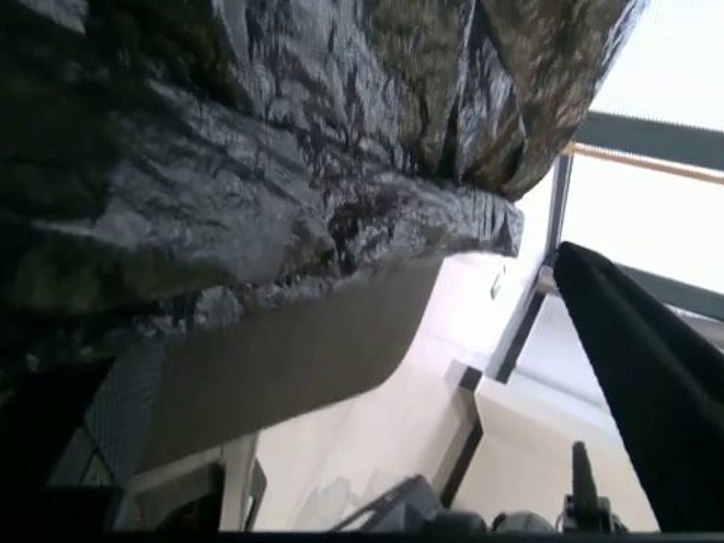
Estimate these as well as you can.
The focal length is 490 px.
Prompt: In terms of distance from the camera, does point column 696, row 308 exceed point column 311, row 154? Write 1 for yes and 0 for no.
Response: 1

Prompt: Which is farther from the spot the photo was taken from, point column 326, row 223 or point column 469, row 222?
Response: point column 469, row 222

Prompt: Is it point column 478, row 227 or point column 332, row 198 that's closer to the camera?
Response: point column 332, row 198

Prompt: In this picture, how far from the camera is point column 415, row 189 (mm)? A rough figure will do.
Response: 186 mm

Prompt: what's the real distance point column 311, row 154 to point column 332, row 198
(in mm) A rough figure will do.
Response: 15 mm

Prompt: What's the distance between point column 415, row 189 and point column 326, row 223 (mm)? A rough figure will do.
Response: 52 mm

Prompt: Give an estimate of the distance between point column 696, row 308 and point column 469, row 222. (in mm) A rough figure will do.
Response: 3488 mm

